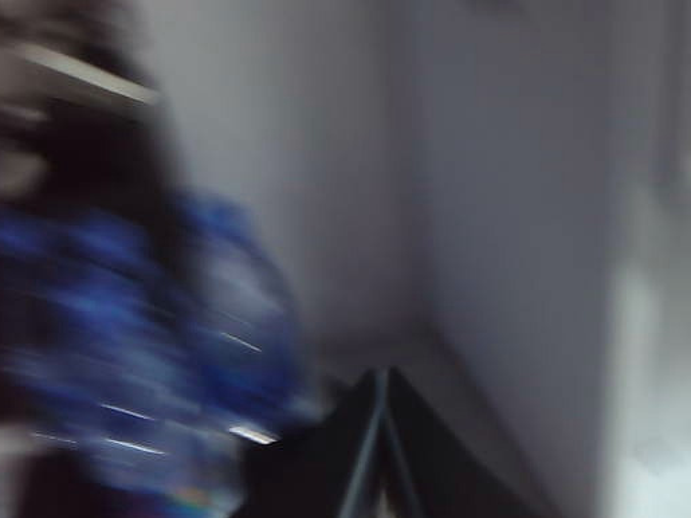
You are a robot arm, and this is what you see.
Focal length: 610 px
Which is the more distant of pixel (568, 113) and pixel (413, 263)?
(A) pixel (413, 263)
(B) pixel (568, 113)
Answer: A
What depth would a depth sensor at the camera report for pixel (255, 513)?
(A) 6.4 centimeters
(B) 3.8 centimeters
(C) 10.7 centimeters
Answer: A
Need the camera-distance difference: pixel (375, 0) minus pixel (654, 510).
(A) 3.9 centimeters
(B) 6.5 centimeters
Answer: B
How far back from the lens is pixel (562, 431)?
(A) 22.4 centimeters
(B) 15.2 centimeters
(C) 33.0 centimeters
Answer: C
camera to pixel (0, 489) distance pls
(A) 21.5 centimeters
(B) 45.0 centimeters
(C) 10.2 centimeters
(D) 4.9 centimeters
Answer: B
Next, the distance between pixel (375, 0) and pixel (654, 510).
(A) 37.2 centimeters
(B) 145.7 centimeters
(C) 18.8 centimeters
(D) 73.7 centimeters
Answer: A
